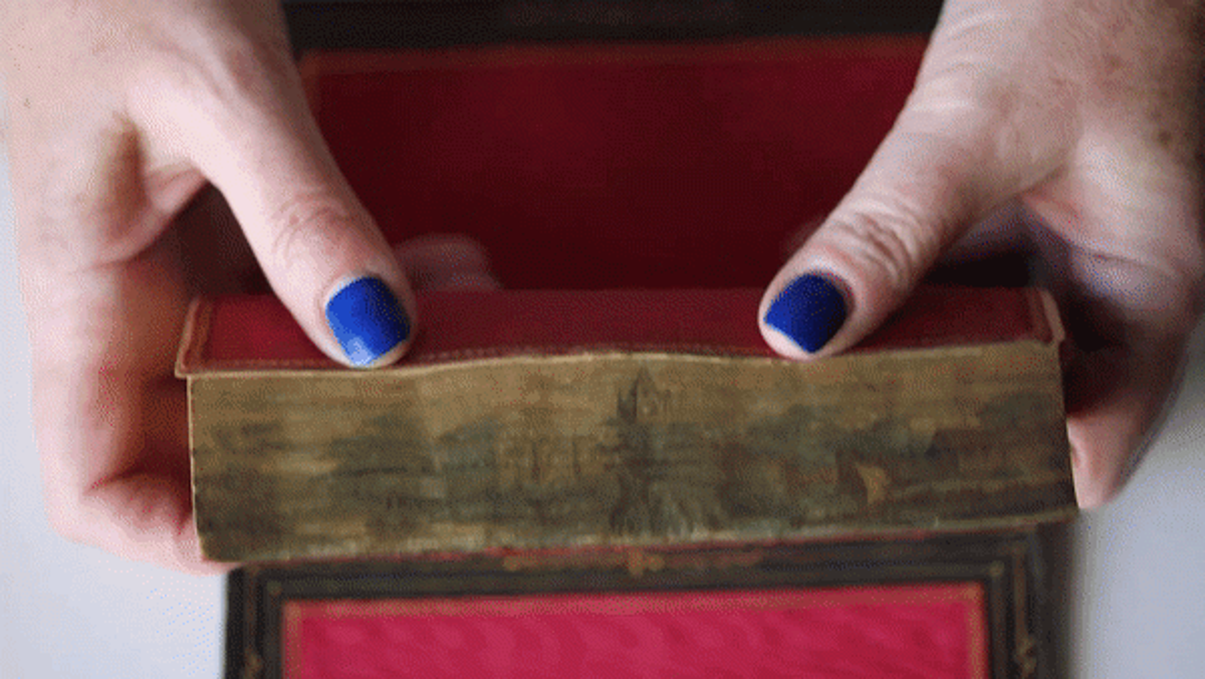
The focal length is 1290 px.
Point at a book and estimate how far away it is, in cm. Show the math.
Pixel: (623, 426)
Endpoints: (195, 438), (1063, 414)
Apparent size = √((1063 - 195)² + (438 - 414)²) = 868 px
True size ≈ 17.5 cm
Depth = focal length · true size / apparent size = 1290 · 17.5 / 868 = 26.0 cm
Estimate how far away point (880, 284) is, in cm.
26.3
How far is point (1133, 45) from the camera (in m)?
0.299
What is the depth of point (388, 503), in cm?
26.1
